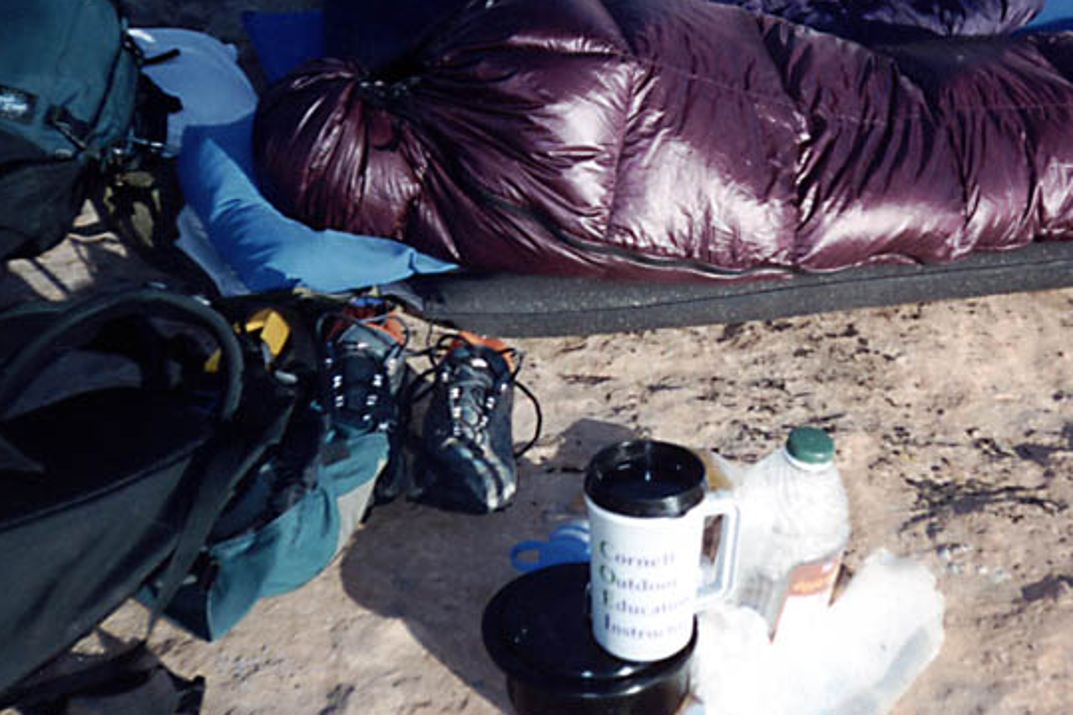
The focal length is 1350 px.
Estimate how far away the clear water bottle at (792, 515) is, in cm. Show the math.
Opposite edges: (792, 428), (788, 607)
Actual size ≈ 26.8 cm
Size in pixels = √((792 - 788)² + (607 - 428)²) = 179 px
Distance = focal length × actual size / size in pixels = 1350 × 26.8 / 179 = 202.1 cm
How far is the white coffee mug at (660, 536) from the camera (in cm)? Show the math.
Opposite edges: (660, 439), (660, 663)
Actual size ≈ 29.4 cm
Size in pixels = 663 - 439 = 224 px
Distance = focal length × actual size / size in pixels = 1350 × 29.4 / 224 = 177.2 cm
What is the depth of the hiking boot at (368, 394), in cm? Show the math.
Opposite edges: (392, 314), (392, 459)
Actual size ≈ 25.3 cm
Size in pixels = 459 - 314 = 145 px
Distance = focal length × actual size / size in pixels = 1350 × 25.3 / 145 = 235.6 cm
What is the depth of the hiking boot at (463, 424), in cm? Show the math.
Opposite edges: (458, 333), (458, 513)
Actual size ≈ 30.8 cm
Size in pixels = 513 - 333 = 180 px
Distance = focal length × actual size / size in pixels = 1350 × 30.8 / 180 = 231.0 cm
